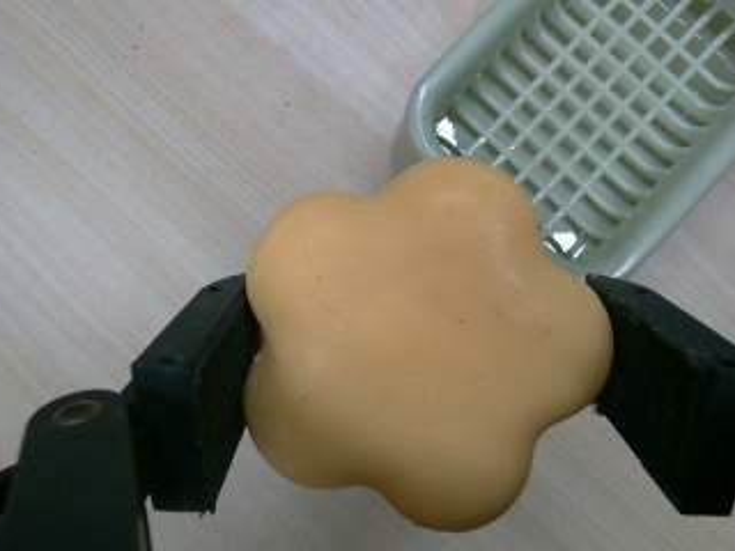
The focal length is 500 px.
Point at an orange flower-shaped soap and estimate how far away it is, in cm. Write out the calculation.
Position in the image: (439, 340)
Endpoints: (299, 481), (522, 195)
Apparent span = sqrt((522 - 299)^2 + (481 - 195)^2) = 363 px
Real span: about 5.8 cm
Distance = focal length * real span / apparent span = 500 * 5.8 / 363 = 8.0 cm
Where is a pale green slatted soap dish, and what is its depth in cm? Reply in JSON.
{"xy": [607, 97], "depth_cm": 17.4}
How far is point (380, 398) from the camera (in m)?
0.074
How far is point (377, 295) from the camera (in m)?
0.077
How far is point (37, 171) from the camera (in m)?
0.173
